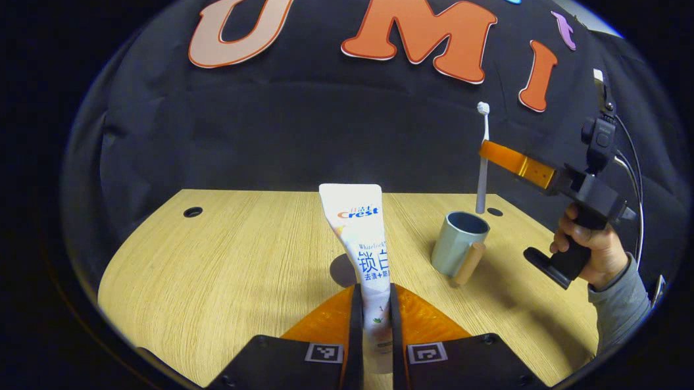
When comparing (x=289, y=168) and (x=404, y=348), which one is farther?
(x=289, y=168)

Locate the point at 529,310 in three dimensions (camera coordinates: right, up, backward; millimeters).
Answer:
(330, -250, -219)

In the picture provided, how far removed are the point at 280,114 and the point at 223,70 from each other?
8.48 inches

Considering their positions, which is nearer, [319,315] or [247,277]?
[319,315]

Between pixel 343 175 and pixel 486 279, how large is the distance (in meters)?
0.446

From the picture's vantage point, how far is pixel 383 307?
11.2 centimetres

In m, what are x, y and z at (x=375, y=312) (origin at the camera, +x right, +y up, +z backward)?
(0.015, -0.082, -0.110)

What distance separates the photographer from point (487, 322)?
222mm

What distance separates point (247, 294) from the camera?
27.9 centimetres

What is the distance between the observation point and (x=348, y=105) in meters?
0.439

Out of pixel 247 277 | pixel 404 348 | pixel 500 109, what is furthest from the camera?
pixel 500 109

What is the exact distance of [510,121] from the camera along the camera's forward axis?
460 millimetres

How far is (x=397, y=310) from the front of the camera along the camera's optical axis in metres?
0.102

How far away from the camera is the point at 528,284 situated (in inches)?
11.05

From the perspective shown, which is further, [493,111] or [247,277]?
[493,111]

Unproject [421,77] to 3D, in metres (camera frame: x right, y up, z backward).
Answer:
(0.164, 0.314, -0.396)

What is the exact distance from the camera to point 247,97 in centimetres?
40.6

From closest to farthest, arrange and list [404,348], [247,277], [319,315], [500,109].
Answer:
1. [404,348]
2. [319,315]
3. [247,277]
4. [500,109]

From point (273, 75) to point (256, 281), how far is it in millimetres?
469

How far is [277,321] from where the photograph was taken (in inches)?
9.50

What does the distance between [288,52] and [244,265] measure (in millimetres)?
492

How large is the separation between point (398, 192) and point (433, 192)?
115mm

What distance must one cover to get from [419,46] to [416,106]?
0.176 metres
